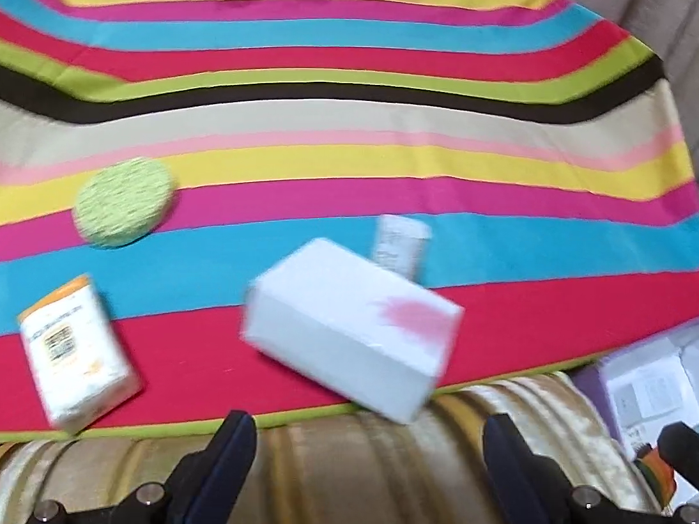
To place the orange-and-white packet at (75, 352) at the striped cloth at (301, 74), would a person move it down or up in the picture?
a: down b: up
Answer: b
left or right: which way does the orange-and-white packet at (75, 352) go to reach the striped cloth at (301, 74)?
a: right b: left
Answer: a
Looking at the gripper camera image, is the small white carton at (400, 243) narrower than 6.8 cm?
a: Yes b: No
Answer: a
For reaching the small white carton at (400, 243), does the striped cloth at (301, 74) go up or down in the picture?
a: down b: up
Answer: a
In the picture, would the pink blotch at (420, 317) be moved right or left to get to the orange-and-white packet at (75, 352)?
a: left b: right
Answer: a
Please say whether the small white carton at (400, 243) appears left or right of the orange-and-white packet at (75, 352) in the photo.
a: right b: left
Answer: a
